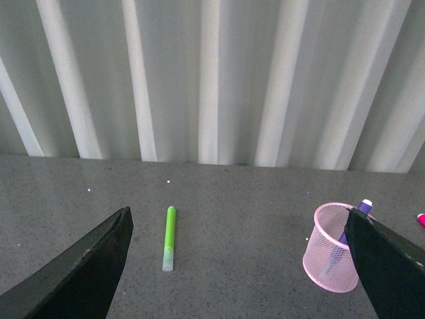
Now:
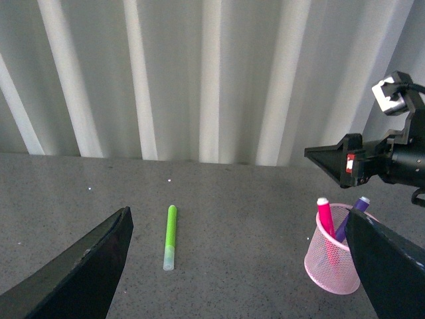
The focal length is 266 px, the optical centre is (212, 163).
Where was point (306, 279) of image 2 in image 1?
[305, 279]
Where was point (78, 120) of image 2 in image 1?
[77, 122]
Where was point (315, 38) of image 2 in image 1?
[313, 40]
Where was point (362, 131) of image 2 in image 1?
[361, 131]
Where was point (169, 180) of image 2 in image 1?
[168, 181]
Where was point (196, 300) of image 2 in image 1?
[195, 300]
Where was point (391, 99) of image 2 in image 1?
moved
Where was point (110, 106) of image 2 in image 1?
[109, 107]
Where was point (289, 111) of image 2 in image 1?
[287, 113]
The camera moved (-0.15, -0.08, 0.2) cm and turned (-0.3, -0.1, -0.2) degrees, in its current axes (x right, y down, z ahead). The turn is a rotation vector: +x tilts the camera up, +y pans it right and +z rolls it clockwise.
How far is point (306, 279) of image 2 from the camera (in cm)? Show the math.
Same point in image 1: (305, 279)
Lens distortion: small
Without the rotation = (305, 279) rotated by (0.3, 0.1, 0.2) degrees = (305, 278)
Shift in x = 305 - 306 = -1 px, too small to triangulate
Estimated depth ~ 39.5 cm
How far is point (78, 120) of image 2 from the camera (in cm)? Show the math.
Same point in image 1: (77, 122)
Lens distortion: small
Without the rotation = (77, 122) rotated by (0.3, 0.1, 0.2) degrees = (78, 120)
Shift in x = 78 - 78 = 0 px, too small to triangulate
Estimated depth ~ 60.8 cm
